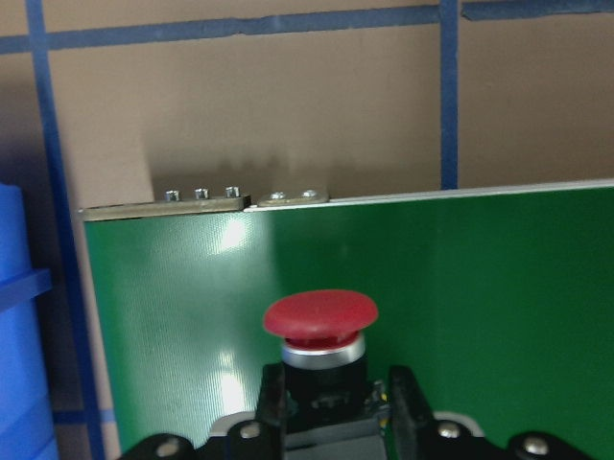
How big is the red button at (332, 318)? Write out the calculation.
True size: about 4.1 cm
Edge pixels: (264, 318), (375, 318)
Size in the image = 375 - 264 = 111 px
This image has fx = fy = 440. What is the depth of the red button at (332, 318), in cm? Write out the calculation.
Distance = focal length * true size / size in the image = 440 * 4.1 / 111 = 16.3 cm
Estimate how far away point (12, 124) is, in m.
0.270
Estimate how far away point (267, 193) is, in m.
0.272
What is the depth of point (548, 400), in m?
0.215
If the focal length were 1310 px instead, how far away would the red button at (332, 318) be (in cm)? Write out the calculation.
Distance = focal length * true size / size in the image = 1310 * 4.1 / 111 = 48.4 cm
